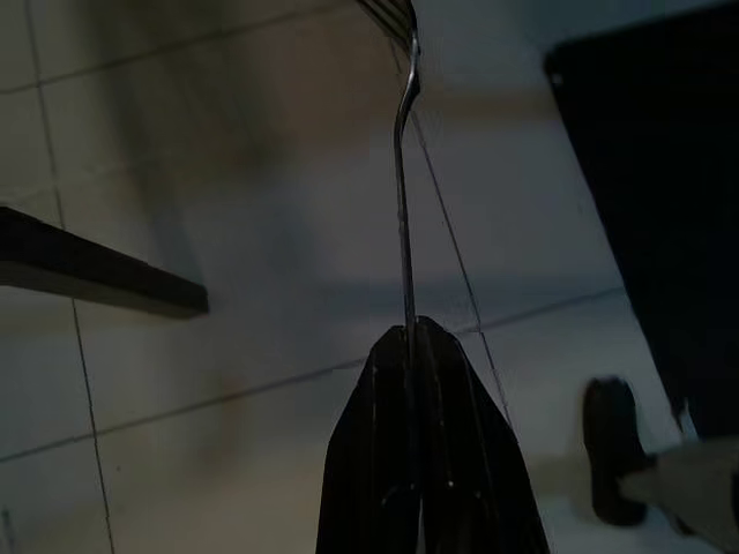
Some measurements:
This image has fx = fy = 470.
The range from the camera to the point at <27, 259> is 343mm.
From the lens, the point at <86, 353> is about 696mm away.
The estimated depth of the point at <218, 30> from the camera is 836mm.
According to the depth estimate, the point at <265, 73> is 819mm from the camera.
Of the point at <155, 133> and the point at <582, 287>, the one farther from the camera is the point at <155, 133>.
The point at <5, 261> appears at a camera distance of 325mm.
